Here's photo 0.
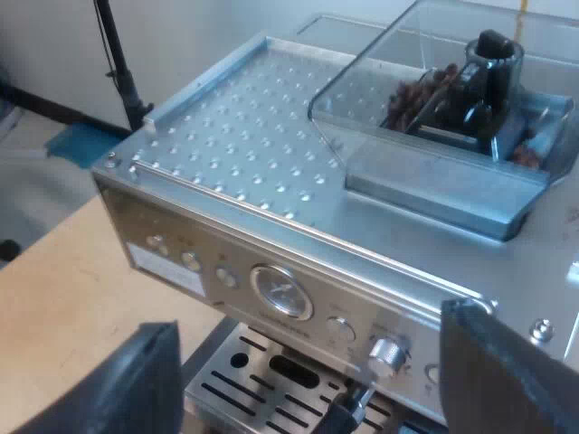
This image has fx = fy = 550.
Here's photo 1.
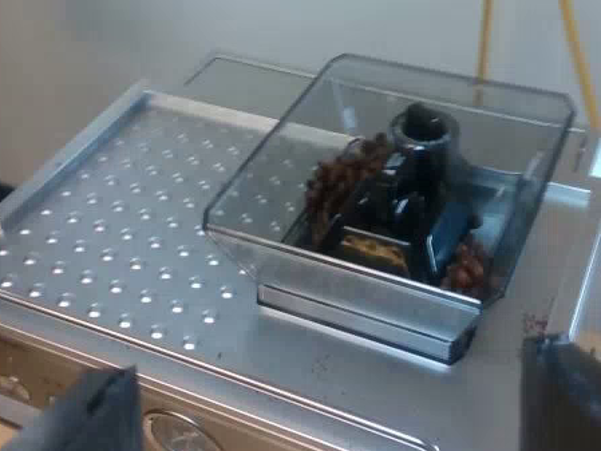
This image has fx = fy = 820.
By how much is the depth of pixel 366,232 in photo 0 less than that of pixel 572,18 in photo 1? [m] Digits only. 0.785
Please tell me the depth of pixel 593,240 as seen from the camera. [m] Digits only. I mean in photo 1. 0.415
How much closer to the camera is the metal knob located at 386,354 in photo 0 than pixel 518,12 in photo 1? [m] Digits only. 0.826
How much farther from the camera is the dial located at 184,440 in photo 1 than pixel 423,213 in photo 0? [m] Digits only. 0.072
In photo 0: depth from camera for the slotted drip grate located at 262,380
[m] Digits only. 0.555
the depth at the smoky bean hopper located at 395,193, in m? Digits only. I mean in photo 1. 0.382
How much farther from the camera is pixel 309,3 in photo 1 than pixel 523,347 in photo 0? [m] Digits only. 1.184
